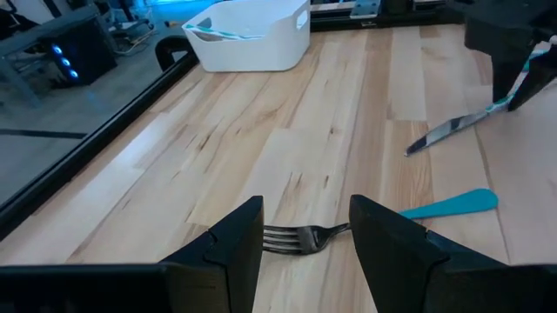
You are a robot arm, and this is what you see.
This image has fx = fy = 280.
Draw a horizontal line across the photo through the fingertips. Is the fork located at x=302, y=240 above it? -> no
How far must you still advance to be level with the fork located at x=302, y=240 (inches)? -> roughly 3.8 in
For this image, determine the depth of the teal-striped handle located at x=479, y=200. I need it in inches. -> roughly 9.0 in
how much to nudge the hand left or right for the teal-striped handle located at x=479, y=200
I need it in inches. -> right: 6.0 in
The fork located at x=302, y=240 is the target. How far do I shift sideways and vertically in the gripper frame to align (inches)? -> right: 0.3 in, then down: 3.4 in
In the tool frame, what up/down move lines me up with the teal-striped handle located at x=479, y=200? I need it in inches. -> down: 2.2 in
